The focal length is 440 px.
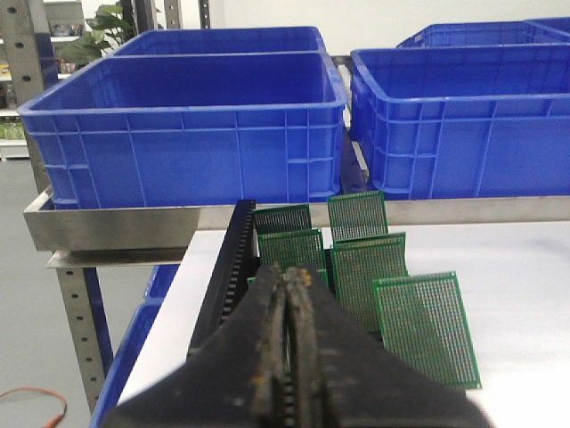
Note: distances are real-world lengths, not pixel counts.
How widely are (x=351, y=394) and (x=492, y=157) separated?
1.983 ft

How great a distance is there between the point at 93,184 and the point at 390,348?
1.524 ft

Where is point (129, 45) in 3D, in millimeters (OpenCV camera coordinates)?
(-347, -331, 977)

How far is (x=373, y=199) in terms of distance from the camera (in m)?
0.466

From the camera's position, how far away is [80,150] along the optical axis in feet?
1.901

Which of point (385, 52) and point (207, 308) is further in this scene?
point (385, 52)

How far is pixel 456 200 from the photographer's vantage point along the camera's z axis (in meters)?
0.618

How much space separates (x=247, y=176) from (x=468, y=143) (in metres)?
0.301

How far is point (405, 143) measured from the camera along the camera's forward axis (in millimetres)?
584

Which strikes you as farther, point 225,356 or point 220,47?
point 220,47

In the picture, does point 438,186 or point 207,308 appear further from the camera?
point 438,186

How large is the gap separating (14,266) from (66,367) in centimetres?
90.3

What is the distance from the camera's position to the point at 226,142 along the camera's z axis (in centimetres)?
57.7

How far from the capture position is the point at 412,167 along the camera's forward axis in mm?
599

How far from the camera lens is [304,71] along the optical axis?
0.828 m

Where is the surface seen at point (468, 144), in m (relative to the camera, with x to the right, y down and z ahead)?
(0.244, -0.067, 0.585)

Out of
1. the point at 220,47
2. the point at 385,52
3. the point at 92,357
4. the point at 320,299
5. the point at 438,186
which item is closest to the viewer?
the point at 320,299

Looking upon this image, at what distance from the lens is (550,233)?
1.921 ft

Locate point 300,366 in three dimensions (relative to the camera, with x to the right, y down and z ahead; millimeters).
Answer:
(3, 36, 91)

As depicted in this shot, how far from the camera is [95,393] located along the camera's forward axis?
91.4 centimetres

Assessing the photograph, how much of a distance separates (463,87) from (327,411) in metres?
0.889

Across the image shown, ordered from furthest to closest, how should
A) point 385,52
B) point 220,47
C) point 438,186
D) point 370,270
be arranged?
1. point 220,47
2. point 385,52
3. point 438,186
4. point 370,270

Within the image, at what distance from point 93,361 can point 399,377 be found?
0.959 meters
